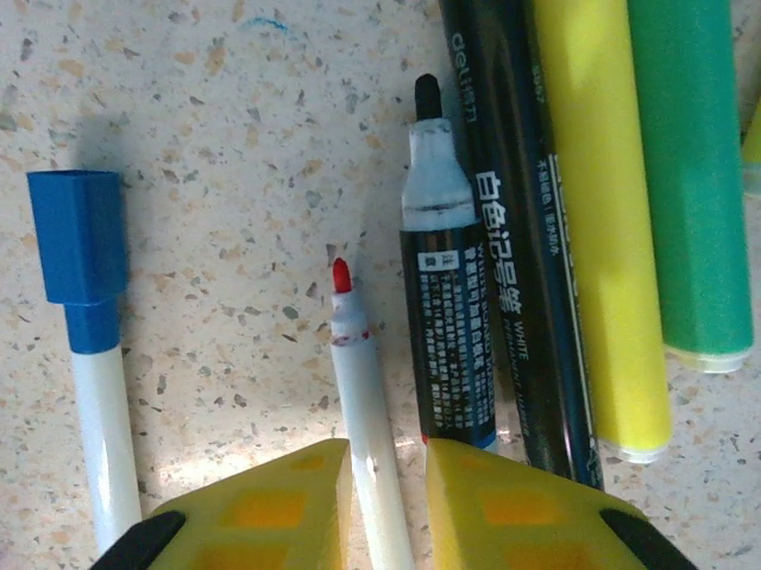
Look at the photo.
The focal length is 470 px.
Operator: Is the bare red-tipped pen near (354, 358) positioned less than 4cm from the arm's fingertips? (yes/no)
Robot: Yes.
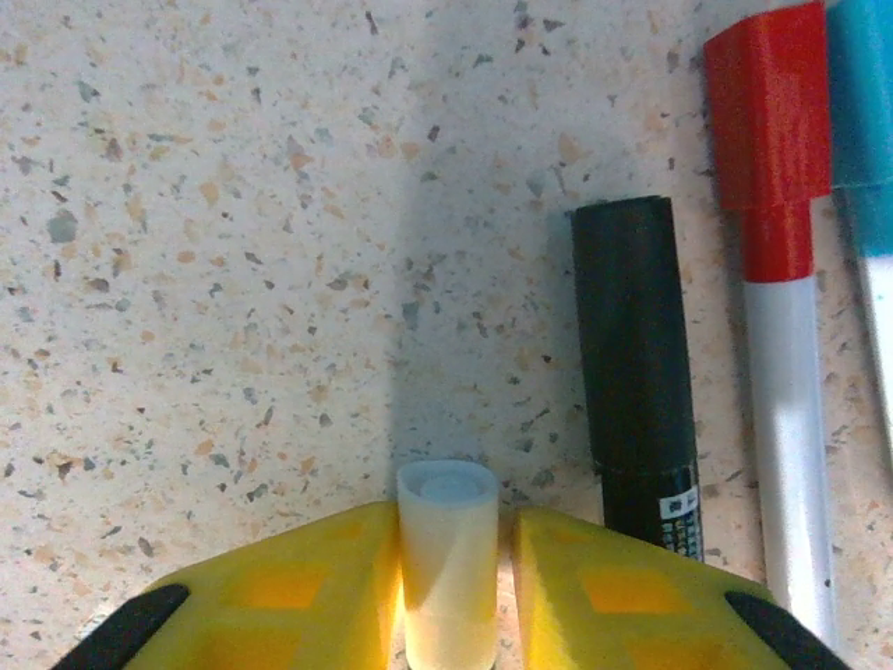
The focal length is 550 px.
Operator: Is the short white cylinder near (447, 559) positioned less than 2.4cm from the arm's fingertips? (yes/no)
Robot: Yes.
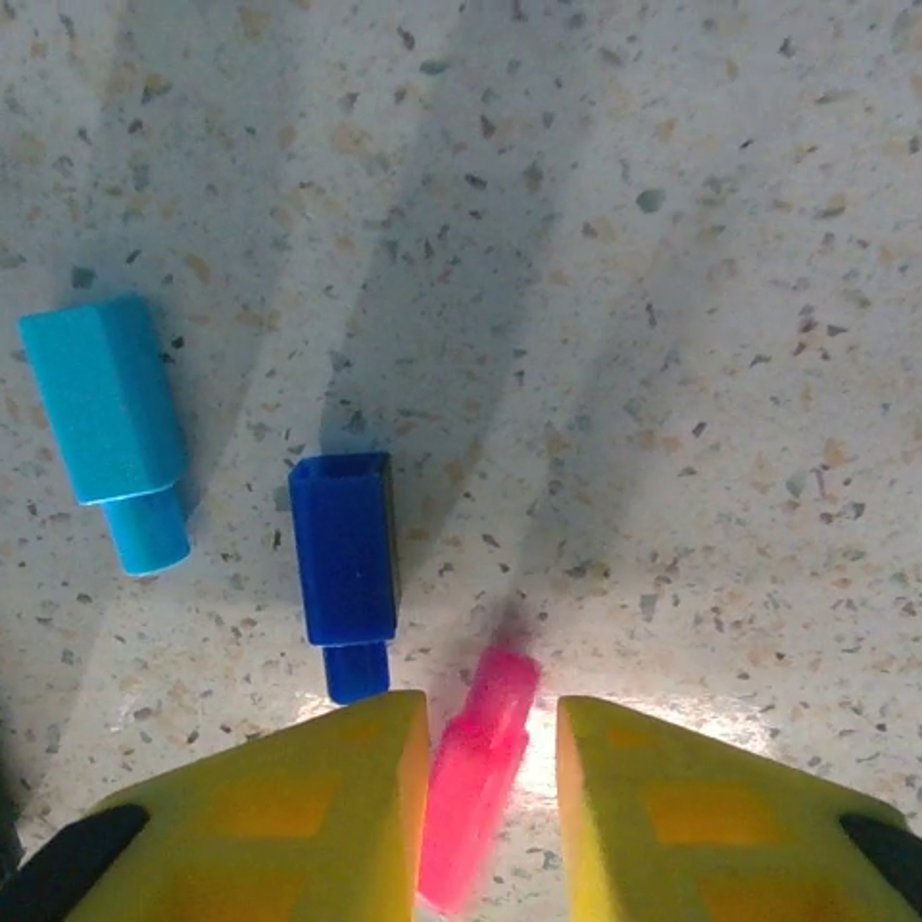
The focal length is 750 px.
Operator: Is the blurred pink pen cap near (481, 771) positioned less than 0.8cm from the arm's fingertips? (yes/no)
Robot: No.
